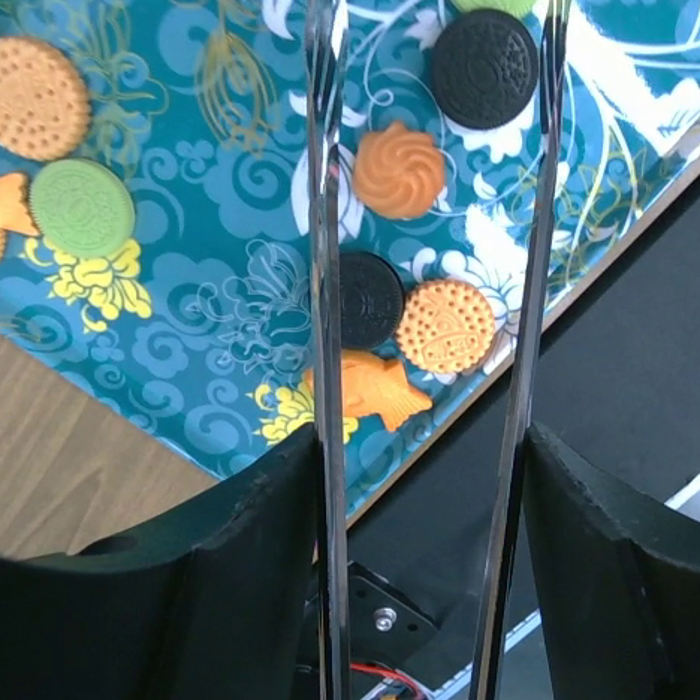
Should the hand be moved left or right to match up with the black cookie located at <485, 71>?

right

What lateral offset do the fingertips have to make up to be aligned with the orange cookie located at <447, 325>? Answer in cm. Round it.

1 right

Is the tan-orange cookie located at <26, 88> further left than the gripper is? Yes or no?

yes

If we only count the gripper's forward direction, how far is the orange cookie located at <447, 325> from the fingertips? Answer in cm. Round it. Just the number.

11

Please estimate how far the black cookie located at <485, 71> lies ahead of the gripper tips along its pointing axis. Answer in cm. Round it. Just the number.

16

How far in the gripper's pointing direction does the tan-orange cookie located at <26, 88> lie beyond the fingertips? Answer in cm. Round it. Just the number.

16

